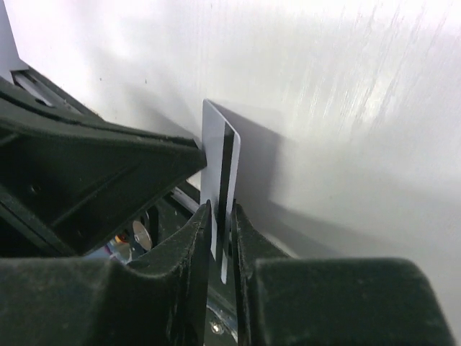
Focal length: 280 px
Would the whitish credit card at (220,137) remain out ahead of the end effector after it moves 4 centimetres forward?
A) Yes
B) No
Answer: B
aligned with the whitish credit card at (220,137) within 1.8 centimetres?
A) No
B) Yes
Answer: A
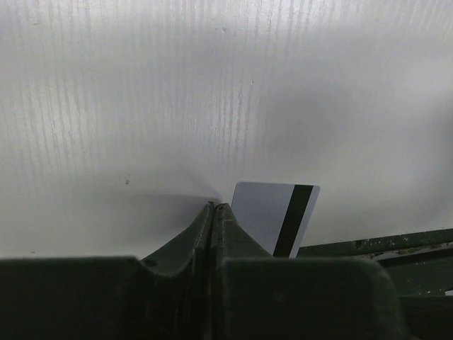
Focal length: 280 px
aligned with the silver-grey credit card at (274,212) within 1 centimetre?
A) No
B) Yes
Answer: A
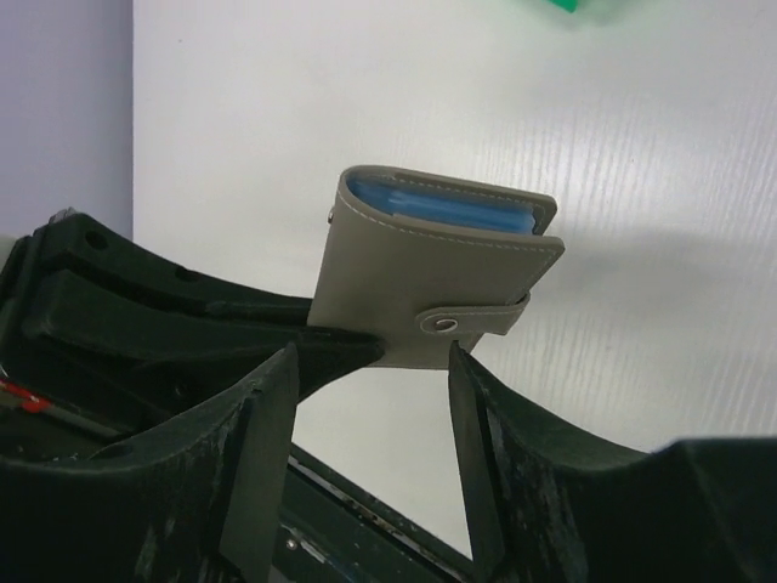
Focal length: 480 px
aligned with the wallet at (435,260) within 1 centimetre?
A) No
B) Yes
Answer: A
